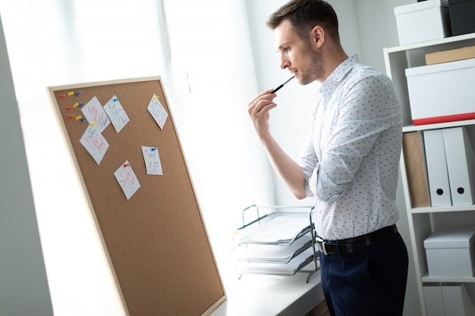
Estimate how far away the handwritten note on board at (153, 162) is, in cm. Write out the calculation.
Opposite edges: (149, 146), (155, 175)
Real size ≈ 9.9 cm
Size in pixels = √((155 − 149)² + (175 − 146)²) = 30 px
Focal length ≈ 550 px
Distance = focal length × real size / size in pixels = 550 × 9.9 / 30 = 181.5 cm
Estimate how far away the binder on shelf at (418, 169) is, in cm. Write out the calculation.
Opposite edges: (410, 131), (420, 207)
Real size ≈ 36.0 cm
Size in pixels = √((420 − 410)² + (207 − 131)²) = 77 px
Distance = focal length × real size / size in pixels = 550 × 36.0 / 77 = 257.1 cm
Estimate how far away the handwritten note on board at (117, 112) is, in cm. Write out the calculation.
Opposite edges: (109, 100), (124, 127)
Real size ≈ 9.8 cm
Size in pixels = √((124 − 109)² + (127 − 100)²) = 31 px
Distance = focal length × real size / size in pixels = 550 × 9.8 / 31 = 173.9 cm
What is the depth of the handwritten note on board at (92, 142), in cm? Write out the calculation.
Opposite edges: (90, 124), (99, 164)
Real size ≈ 12.3 cm
Size in pixels = √((99 − 90)² + (164 − 124)²) = 41 px
Distance = focal length × real size / size in pixels = 550 × 12.3 / 41 = 165.0 cm
